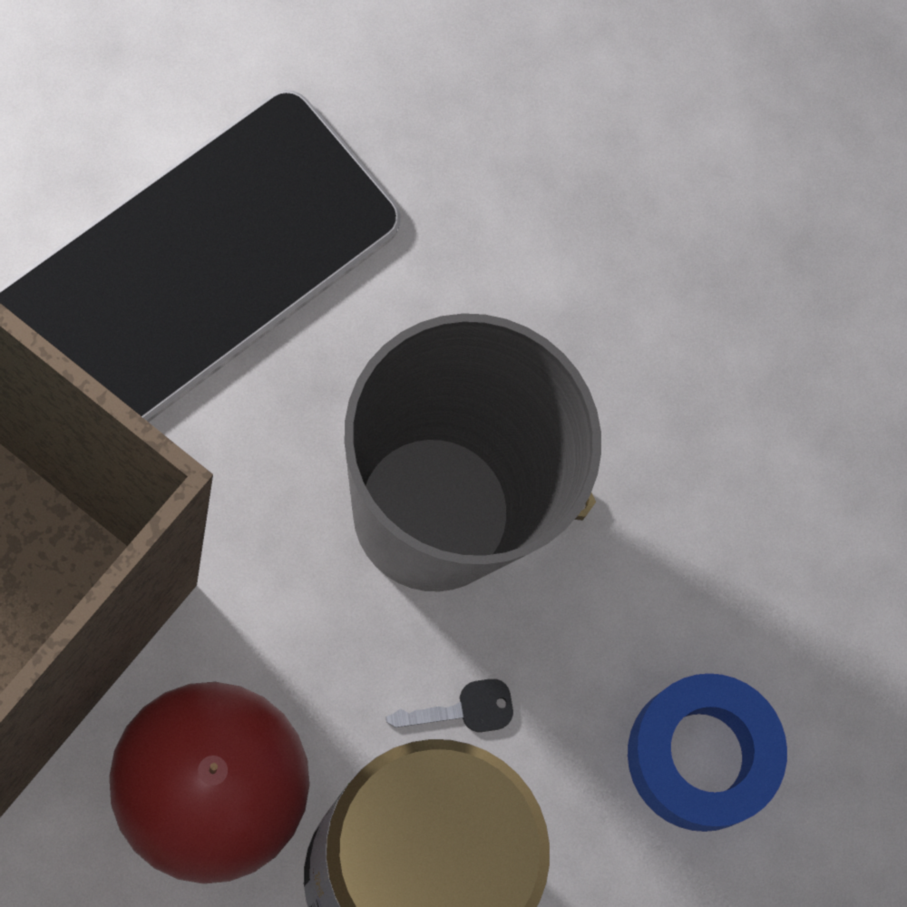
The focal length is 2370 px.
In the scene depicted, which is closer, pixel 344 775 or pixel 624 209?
pixel 344 775

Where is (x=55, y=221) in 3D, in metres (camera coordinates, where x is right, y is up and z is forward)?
(-0.155, 0.090, 0.927)

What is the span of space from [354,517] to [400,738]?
86 millimetres

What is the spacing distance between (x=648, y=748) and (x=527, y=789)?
0.361 ft

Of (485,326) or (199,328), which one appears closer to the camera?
(485,326)

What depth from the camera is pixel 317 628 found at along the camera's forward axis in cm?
89.9

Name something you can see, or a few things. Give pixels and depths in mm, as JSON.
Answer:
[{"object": "key", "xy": [469, 708], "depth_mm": 896}, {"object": "phone", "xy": [208, 255], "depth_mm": 923}]

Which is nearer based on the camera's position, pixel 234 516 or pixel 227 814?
pixel 227 814

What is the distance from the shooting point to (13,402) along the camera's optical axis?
32.25 inches

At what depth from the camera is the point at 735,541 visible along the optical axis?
930 mm

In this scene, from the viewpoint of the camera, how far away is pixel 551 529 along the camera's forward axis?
0.810m

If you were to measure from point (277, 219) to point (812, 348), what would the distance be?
221 mm

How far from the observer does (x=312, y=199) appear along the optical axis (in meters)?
0.934

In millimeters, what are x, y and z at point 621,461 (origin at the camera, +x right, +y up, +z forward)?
(66, -3, 932)

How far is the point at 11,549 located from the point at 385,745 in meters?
0.158

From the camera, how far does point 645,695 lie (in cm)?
91.0

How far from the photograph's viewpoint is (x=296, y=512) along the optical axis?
91.0 centimetres

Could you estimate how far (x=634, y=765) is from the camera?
2.925ft
